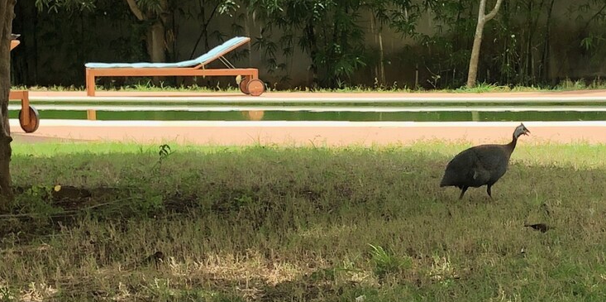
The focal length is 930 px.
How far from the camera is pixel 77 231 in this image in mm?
4305

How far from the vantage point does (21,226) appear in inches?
176

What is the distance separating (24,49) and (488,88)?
7.92 meters

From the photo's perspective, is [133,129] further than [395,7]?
No

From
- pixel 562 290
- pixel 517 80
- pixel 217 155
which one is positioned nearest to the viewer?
pixel 562 290

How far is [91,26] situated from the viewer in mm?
15856

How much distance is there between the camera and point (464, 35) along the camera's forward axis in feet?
49.0

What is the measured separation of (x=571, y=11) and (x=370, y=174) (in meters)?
10.5

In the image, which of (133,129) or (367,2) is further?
(367,2)

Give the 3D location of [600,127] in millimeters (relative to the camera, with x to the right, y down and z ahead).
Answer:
(2512, -202, 7734)

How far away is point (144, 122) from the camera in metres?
8.68

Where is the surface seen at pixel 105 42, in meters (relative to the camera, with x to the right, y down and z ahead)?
(-3.36, -1.85, 15.94)

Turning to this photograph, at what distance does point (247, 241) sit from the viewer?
4.08 metres

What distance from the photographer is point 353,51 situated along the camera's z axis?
48.7ft

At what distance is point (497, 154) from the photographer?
15.7ft

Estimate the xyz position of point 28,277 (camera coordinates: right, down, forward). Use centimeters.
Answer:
(-103, 48, 356)

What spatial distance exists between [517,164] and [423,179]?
0.90 meters

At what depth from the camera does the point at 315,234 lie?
419 centimetres

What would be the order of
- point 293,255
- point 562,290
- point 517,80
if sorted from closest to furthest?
point 562,290 < point 293,255 < point 517,80

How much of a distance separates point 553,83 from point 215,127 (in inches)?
333

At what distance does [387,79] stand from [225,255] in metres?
12.1

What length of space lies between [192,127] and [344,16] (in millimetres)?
6915

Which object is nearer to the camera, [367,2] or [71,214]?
[71,214]
